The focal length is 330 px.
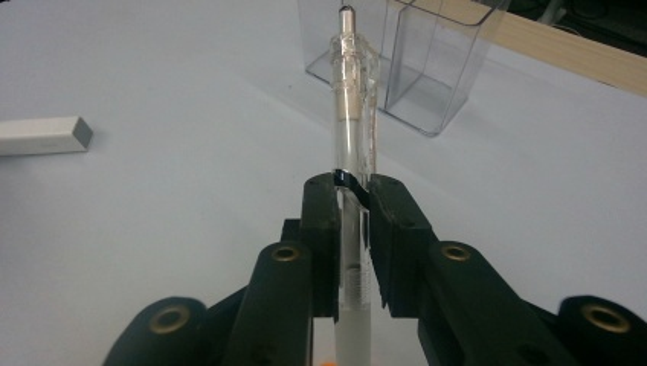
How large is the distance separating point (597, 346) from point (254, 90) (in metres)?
0.266

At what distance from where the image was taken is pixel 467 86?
0.751 feet

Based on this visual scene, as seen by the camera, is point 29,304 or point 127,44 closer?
point 29,304

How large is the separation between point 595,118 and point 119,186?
1.137 feet

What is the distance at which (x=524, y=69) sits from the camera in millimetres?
280

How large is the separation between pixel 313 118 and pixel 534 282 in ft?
0.583

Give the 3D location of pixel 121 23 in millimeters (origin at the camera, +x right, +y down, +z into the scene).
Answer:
(-207, -163, 337)

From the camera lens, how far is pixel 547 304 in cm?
17.2

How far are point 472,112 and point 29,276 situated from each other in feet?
1.017

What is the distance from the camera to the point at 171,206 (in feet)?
0.700

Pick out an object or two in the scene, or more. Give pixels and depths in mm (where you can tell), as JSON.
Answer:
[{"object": "white eraser block", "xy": [45, 134], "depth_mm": 227}, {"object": "clear pen", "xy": [351, 121]}, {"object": "clear divided organizer", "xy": [415, 58]}]

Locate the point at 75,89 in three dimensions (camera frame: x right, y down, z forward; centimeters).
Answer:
(-21.3, -8.0, 28.3)

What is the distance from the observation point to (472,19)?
0.711 ft

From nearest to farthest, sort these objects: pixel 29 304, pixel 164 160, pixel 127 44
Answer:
pixel 29 304, pixel 164 160, pixel 127 44

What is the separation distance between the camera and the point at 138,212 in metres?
0.212

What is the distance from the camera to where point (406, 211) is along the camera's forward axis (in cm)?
8.0

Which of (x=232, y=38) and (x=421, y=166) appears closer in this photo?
(x=421, y=166)

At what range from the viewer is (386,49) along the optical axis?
0.693 ft
